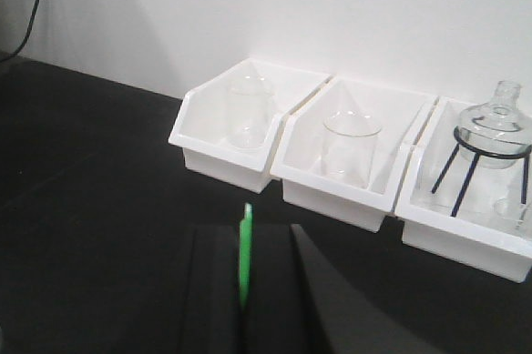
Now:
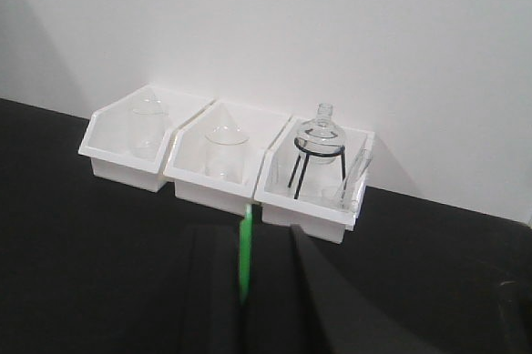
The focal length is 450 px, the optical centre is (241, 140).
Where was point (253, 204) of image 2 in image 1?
[386, 217]
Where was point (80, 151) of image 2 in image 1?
[171, 140]
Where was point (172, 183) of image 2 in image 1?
[279, 182]
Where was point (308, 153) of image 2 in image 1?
[477, 152]
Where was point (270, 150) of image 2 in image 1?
[417, 146]
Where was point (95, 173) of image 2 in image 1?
[187, 165]
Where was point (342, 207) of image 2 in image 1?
[525, 232]
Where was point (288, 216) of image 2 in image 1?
[443, 239]
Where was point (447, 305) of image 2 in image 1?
out of view
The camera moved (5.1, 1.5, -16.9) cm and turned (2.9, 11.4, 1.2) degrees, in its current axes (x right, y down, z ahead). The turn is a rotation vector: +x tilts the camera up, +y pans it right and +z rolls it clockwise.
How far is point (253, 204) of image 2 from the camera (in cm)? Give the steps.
Match in image 1: (386, 217)
Lens distortion: small
With the camera's turn undone = (386, 217) rotated by (-2.9, -11.4, -1.2) degrees = (295, 235)
Disparity in x = 295 - 253 = 42 px
Pixels from centre = 295 - 241 = 54 px
Depth = (focal length × move right - pixels from centre × move ahead) / disparity = (450 × 5.1 - 54 × (-16.9)) / 42 = (2295 - (-912.6)) / 42 = 3207.6 / 42 = 76.4 cm
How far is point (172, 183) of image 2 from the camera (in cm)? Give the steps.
Match in image 1: (279, 182)
Lens distortion: small
With the camera's turn undone = (279, 182) rotated by (-2.9, -11.4, -1.2) degrees = (190, 205)
Disparity in y = 205 - 183 = 22 px
Pixels from centre = 205 - 140 = 65 px
Depth = (focal length × move down - pixels from centre × move ahead) / disparity = (450 × 1.5 - 65 × (-16.9)) / 22 = (675 - (-1098.5)) / 22 = 1773.5 / 22 = 80.6 cm
